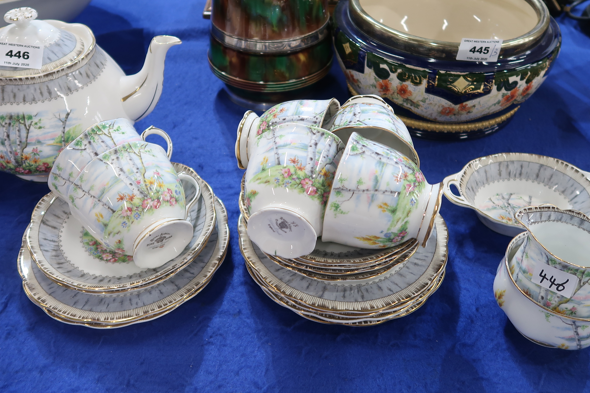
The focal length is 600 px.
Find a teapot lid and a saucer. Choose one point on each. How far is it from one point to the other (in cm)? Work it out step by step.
Teapot lid: pixel (32, 34), depth ≈ 51.4 cm
Saucer: pixel (357, 292), depth ≈ 46.0 cm
Difference in the image plane ≈ 34.7 cm
Depth difference = 51.4 - 46.0 = 5.4 cm
Distance = √(difference in the image plane² + depth difference²) = √(34.7² + 5.4²) = 35.1 cm
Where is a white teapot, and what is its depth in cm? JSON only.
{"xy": [34, 95], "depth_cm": 51.9}
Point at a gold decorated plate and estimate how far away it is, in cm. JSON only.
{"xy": [129, 300], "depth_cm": 47.3}
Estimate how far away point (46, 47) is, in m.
0.52
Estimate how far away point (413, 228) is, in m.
0.43
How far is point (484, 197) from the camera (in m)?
0.59
